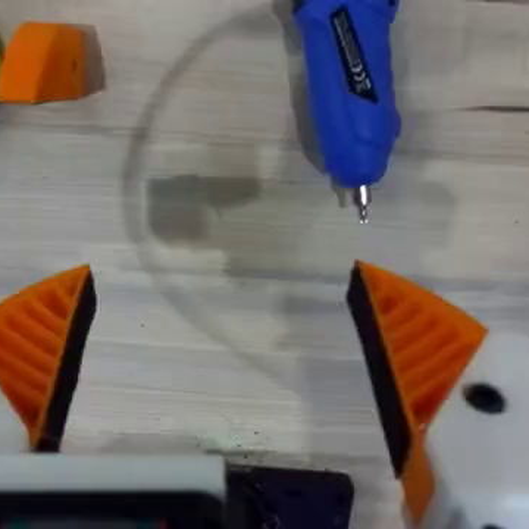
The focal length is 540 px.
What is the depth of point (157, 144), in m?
0.34
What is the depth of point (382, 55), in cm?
28.6
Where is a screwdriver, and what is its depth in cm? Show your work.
Pixel: (343, 24)
Opposite edges: (311, 112), (395, 110)
Size in the image = sqrt((395 - 311)^2 + (112 - 110)^2) = 84 px
Physical size ≈ 4.5 cm
Depth = focal length * physical size / size in the image = 540 * 4.5 / 84 = 28.9 cm
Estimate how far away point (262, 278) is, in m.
0.37
